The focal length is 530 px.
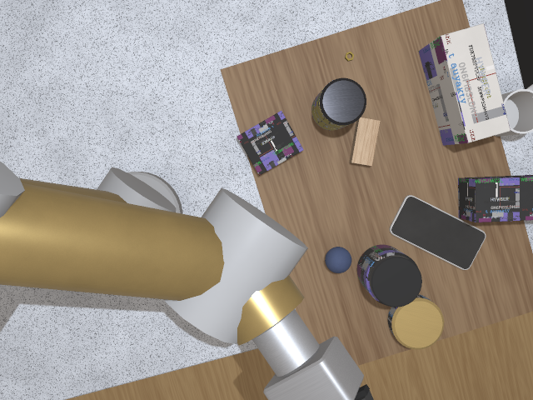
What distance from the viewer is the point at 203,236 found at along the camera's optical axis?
49.7 centimetres

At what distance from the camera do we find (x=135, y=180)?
0.772 metres

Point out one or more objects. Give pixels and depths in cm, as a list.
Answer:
- jar (389, 276): 78.2 cm
- block (364, 142): 84.5 cm

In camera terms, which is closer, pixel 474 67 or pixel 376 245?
pixel 474 67

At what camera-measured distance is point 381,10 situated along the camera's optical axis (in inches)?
33.72

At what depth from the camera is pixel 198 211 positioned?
0.874 meters

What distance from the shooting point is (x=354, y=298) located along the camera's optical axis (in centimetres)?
88.6

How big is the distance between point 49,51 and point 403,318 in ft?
2.333

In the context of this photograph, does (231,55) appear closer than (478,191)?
No

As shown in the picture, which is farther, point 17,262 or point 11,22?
point 11,22

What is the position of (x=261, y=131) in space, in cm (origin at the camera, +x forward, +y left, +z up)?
(83.9, 0.7, 10.8)

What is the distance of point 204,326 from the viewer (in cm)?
50.4

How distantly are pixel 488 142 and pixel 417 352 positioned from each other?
847 millimetres

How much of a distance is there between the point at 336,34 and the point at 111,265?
0.576 metres

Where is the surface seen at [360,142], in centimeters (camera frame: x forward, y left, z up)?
(84.5, -14.9, 9.2)

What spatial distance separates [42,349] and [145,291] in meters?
0.518

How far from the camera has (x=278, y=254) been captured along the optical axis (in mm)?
508

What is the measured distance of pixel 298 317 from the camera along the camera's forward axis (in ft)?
1.781
